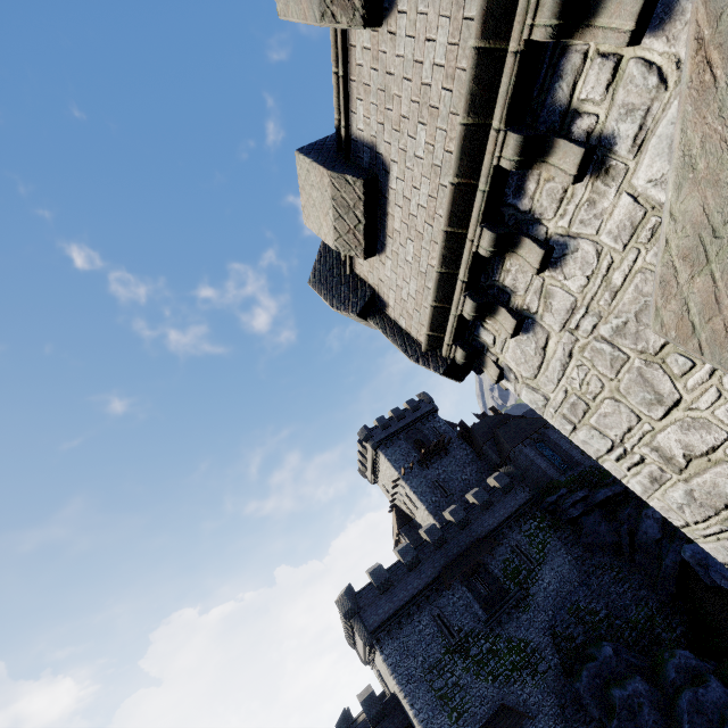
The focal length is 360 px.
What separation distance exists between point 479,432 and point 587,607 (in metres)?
19.6

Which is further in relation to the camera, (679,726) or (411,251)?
(679,726)

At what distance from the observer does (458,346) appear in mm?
5824

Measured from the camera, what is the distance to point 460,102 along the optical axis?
385 centimetres

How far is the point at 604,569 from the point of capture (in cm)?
3108

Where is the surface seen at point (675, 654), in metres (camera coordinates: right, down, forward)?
(20.77, 19.40, 24.30)

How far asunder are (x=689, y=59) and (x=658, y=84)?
2299mm

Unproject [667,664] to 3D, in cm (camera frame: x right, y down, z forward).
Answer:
(2004, 1989, 2406)

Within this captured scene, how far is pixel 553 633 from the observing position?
28.4 meters

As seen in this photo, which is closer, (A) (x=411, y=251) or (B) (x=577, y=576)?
(A) (x=411, y=251)

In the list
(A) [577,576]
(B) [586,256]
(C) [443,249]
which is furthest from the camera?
(A) [577,576]

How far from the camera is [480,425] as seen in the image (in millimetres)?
46188

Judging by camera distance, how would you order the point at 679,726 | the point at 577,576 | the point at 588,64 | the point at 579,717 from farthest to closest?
1. the point at 577,576
2. the point at 579,717
3. the point at 679,726
4. the point at 588,64

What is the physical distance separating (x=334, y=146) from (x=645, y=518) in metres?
38.3

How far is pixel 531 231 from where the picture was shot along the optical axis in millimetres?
4184

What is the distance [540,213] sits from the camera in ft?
13.1

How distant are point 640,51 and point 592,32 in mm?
416

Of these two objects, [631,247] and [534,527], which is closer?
[631,247]

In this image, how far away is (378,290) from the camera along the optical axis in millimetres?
6922

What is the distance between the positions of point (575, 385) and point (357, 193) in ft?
13.5

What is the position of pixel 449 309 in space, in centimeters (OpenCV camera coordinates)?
(132, -83, 559)

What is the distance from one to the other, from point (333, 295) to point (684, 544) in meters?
34.7

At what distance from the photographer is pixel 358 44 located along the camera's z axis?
186 inches
